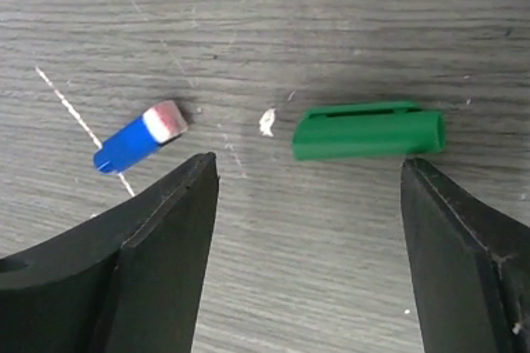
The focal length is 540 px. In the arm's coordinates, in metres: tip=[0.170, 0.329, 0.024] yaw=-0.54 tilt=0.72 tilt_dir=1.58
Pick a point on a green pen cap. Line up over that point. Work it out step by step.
Green pen cap: at (376, 128)
Where the gripper would land: (310, 167)
Gap right in the picture ≈ 0.019 m
Gap up in the picture ≈ 0.014 m
Picture right, in the arm's axes = (cos(yaw), sin(yaw)) = (cos(-0.54), sin(-0.54)) = (0.858, -0.514)
Picture up, in the arm's axes = (-sin(yaw), cos(yaw)) = (0.514, 0.858)
Move = gap right × picture right + gap up × picture up = 0.019 × (0.858, -0.514) + 0.014 × (0.514, 0.858) = (0.023, 0.002) m
Goal = tip + move = (0.170, 0.329) + (0.023, 0.002) = (0.193, 0.331) m
Distance to move = √(0.023² + 0.002²) = 0.023 m
Lined up already (within 0.02 m)? 0.023 ≥ 0.02, so no
